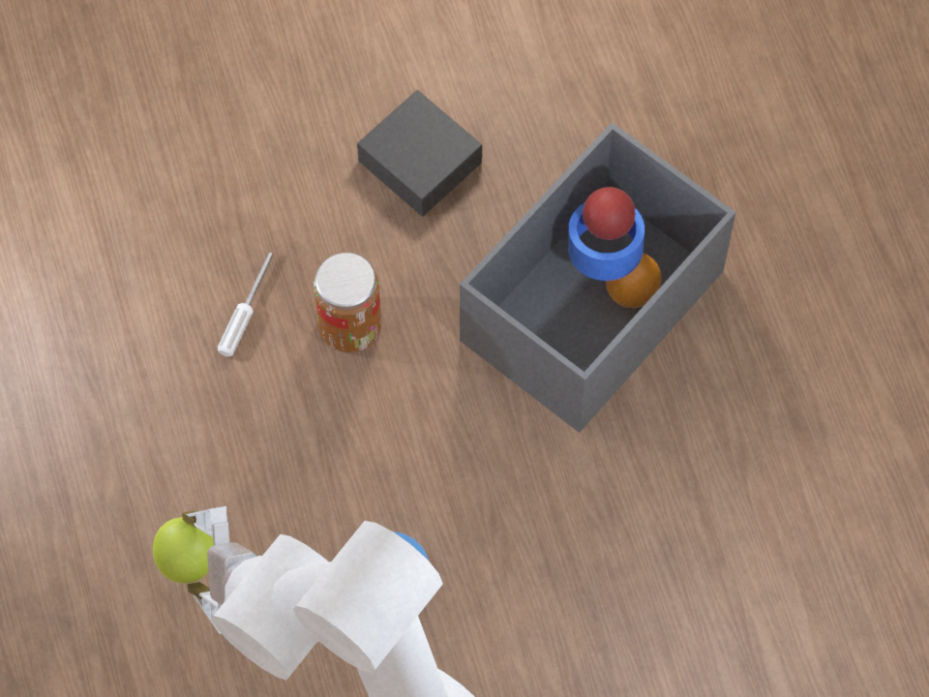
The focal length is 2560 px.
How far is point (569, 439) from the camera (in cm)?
326.5
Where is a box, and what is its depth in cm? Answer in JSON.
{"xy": [419, 153], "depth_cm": 337.7}
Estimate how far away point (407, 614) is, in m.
2.650
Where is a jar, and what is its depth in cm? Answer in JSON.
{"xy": [347, 302], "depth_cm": 318.9}
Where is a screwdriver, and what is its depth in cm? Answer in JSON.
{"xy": [241, 318], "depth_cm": 331.0}
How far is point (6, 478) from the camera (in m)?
3.243
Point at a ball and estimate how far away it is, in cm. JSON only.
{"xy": [609, 213], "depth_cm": 321.0}
